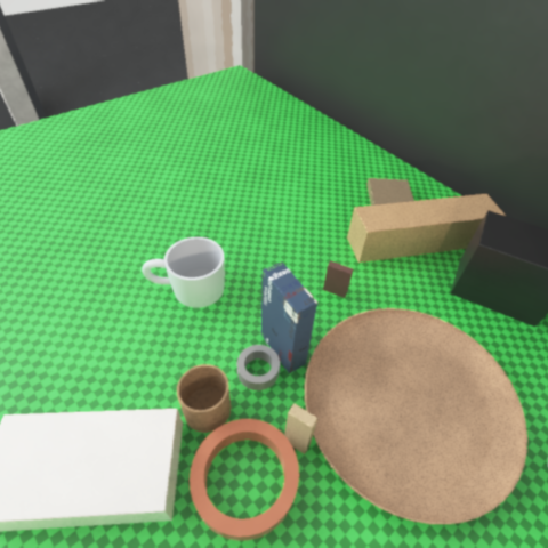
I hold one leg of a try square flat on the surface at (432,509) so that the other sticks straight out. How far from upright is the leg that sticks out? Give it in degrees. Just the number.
22
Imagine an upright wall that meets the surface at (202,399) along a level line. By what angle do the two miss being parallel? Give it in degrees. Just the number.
90
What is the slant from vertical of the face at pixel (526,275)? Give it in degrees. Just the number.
0
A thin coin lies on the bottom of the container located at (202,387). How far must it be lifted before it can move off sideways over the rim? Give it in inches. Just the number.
1.9
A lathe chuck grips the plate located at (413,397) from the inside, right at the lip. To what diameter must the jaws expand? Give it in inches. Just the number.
9.3
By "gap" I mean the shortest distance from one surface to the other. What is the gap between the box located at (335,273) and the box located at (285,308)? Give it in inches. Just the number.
3.5
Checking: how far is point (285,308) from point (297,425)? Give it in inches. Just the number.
4.3
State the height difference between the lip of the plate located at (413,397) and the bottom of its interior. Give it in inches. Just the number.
0.6
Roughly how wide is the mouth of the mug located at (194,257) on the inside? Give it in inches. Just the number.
2.6
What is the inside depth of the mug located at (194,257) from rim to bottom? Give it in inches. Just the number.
2.2
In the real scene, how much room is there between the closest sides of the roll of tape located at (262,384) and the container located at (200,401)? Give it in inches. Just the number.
0.8
